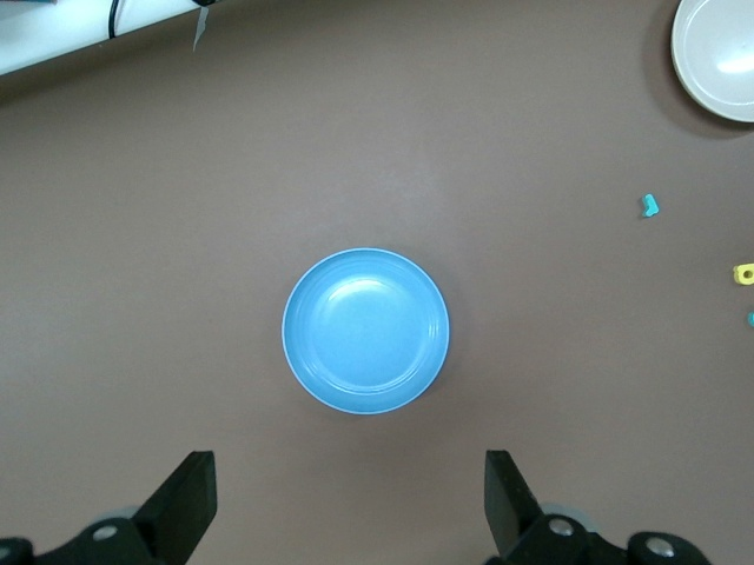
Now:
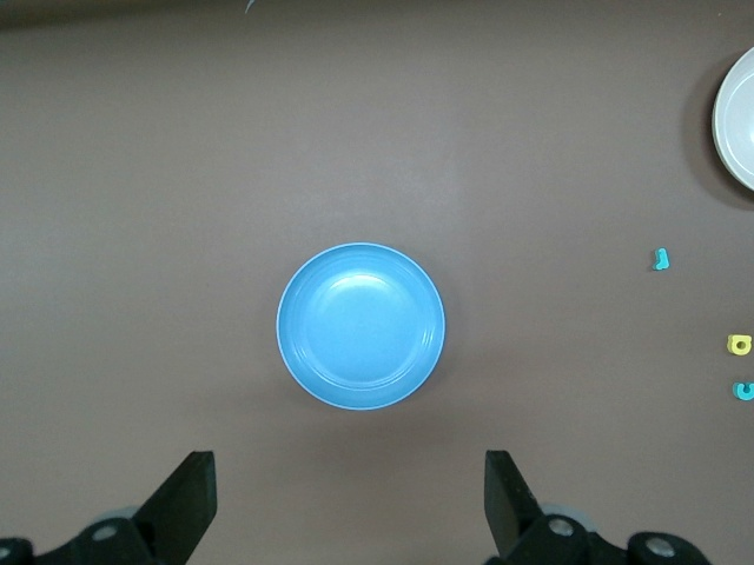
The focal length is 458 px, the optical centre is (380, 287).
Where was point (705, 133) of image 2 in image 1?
[667, 69]
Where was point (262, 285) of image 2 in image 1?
[262, 310]
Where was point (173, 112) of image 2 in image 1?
[144, 160]
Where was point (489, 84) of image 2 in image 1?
[443, 68]
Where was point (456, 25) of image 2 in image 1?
[399, 18]
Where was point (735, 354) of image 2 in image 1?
[744, 285]
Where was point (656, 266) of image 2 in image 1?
[646, 213]
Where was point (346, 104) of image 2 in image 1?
[308, 117]
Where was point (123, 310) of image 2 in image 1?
[134, 360]
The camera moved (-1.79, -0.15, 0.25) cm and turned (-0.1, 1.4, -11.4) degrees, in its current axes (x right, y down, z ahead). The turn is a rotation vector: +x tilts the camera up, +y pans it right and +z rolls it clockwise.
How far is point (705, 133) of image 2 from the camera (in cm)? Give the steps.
In image 1: (667, 69)
Lens distortion: small
Corrected for the turn = (667, 69) rotated by (0.1, -1.4, 11.4) degrees = (689, 131)
Parallax in x = 689 - 705 = -16 px
Pixels from centre = 689 - 380 = 309 px
Depth = (focal length * move right - pixels from centre * move ahead) / parallax = (458 * (-1.79) - 309 * 0.25) / (-16) = (-819.82 - 77.25) / (-16) = -897.07 / (-16) = 56.1 cm
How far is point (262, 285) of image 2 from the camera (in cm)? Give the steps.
In image 1: (262, 310)
Lens distortion: small
Corrected for the turn = (262, 310) rotated by (0.1, -1.4, 11.4) degrees = (248, 284)
Parallax in x = 248 - 262 = -14 px
Pixels from centre = 248 - 380 = -132 px
Depth = (focal length * move right - pixels from centre * move ahead) / parallax = (458 * (-1.79) - (-132) * 0.25) / (-14) = (-819.82 - (-33)) / (-14) = -786.82 / (-14) = 56.2 cm
